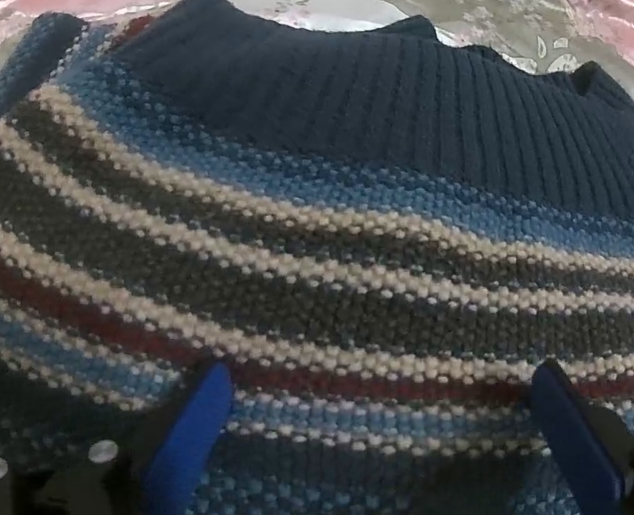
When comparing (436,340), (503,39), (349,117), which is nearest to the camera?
(436,340)

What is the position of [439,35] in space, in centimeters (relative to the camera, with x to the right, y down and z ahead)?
(6.6, -12.6, 21.3)

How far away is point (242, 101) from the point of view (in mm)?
145

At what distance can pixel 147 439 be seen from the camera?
3.04 inches

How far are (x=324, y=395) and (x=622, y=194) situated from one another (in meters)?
0.141

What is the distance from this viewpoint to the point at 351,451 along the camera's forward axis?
10.0 centimetres

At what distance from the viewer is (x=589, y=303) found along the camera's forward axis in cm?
12.2

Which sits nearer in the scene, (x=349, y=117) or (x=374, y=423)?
(x=374, y=423)

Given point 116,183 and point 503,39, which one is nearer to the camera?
point 116,183

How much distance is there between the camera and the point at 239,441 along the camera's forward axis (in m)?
0.099

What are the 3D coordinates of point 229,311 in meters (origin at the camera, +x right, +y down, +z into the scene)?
(-0.024, 0.015, 0.116)

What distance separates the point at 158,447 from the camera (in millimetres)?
75

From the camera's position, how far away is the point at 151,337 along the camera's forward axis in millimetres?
108

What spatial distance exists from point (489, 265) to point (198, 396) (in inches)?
3.69

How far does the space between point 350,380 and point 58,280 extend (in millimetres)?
88

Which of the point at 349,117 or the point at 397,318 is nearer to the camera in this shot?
the point at 397,318

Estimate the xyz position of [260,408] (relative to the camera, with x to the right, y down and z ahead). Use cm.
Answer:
(-1.5, 3.8, 10.4)

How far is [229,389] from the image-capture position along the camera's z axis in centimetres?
10.3

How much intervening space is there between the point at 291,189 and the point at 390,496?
94 millimetres

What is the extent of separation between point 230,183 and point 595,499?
13.0 cm

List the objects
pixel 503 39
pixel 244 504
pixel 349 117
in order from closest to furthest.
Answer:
pixel 244 504, pixel 349 117, pixel 503 39

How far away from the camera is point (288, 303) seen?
0.386 ft

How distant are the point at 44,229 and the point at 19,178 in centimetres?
1.9
